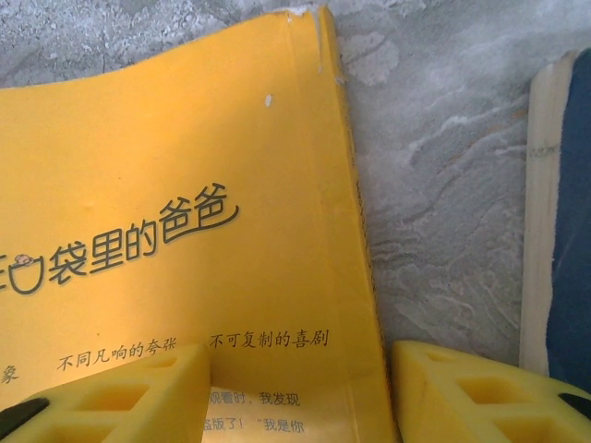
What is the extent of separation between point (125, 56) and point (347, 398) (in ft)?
0.375

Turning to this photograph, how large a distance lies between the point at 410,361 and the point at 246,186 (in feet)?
0.178

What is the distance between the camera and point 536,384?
6.6cm

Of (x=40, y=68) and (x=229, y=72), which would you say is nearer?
(x=229, y=72)

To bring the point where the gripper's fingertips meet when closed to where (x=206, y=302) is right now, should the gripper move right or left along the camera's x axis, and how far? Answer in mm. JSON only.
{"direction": "left", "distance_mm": 24}

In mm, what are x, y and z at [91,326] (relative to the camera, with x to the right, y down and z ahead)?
(-56, 29, 98)

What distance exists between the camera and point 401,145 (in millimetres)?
85

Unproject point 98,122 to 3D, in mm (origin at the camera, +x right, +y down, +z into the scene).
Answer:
(-55, -28, 99)

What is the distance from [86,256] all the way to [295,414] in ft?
0.228

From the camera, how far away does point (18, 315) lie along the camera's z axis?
0.341ft

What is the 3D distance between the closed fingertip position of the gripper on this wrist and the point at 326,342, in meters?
0.014

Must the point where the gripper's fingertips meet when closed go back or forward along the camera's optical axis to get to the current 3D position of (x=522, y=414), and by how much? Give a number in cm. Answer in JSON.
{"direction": "back", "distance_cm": 3.5}

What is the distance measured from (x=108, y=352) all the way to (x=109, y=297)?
0.015 meters

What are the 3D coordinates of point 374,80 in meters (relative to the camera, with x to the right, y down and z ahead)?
(0.019, -0.034, 0.086)

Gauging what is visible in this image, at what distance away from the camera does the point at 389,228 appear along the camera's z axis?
0.089 meters

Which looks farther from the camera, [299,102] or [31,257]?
[31,257]

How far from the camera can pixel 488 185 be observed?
80mm

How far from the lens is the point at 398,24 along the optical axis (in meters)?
0.082

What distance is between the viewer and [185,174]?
0.295 feet

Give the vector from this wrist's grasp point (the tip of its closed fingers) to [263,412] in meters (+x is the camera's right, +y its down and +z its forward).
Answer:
(-0.009, 0.011, -0.006)

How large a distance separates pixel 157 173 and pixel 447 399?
81 mm

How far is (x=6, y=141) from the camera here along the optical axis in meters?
0.107

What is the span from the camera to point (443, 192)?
0.274ft

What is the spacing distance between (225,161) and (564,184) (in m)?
0.074
